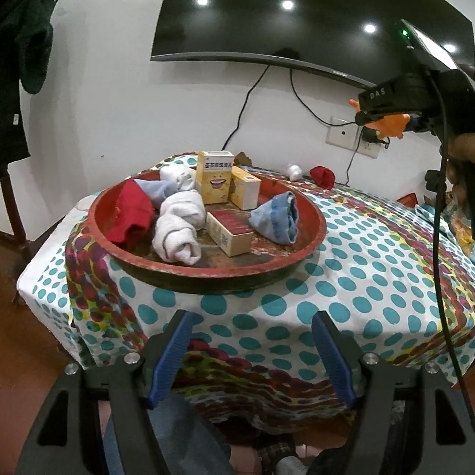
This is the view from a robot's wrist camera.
To put the red cloth near <322, 175> dead centre, is aiming the camera a bit more to the left the correct fix?
Answer:
no
Suppose the picture is rotated 270 degrees clockwise. Is the red cloth near <322, 175> then in the bottom or top half?
Answer:
top
Which side edge, left or right, could the orange toy near <391, 126> reach with the shorter sideways trip?
Answer:
right
